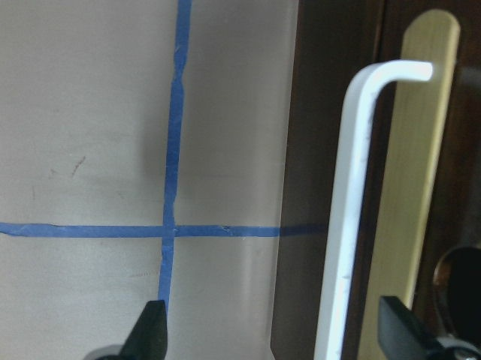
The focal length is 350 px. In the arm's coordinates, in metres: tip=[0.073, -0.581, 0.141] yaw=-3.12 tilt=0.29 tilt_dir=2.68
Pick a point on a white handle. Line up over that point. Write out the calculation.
White handle: at (349, 187)
Going straight down, the gripper lands at: (212, 208)
Offset right in the picture ≈ 0.033 m
Offset up in the picture ≈ 0.055 m
Picture right, in the arm's axes = (cos(yaw), sin(yaw)) = (cos(-3.12), sin(-3.12)) = (-1.000, -0.022)
Picture up, in the arm's axes = (-sin(yaw), cos(yaw)) = (0.022, -1.000)
Move = offset right * picture right + offset up * picture up = 0.033 * (-1.000, -0.022) + 0.055 * (0.022, -1.000) = (-0.032, -0.056) m
Target = tip + move = (0.073, -0.581) + (-0.032, -0.056) = (0.041, -0.637) m
Distance to move = sqrt((-0.032)^2 + (-0.056)^2) = 0.064 m
Lined up before the move (within 0.02 m)? 0.064 >= 0.02, so no
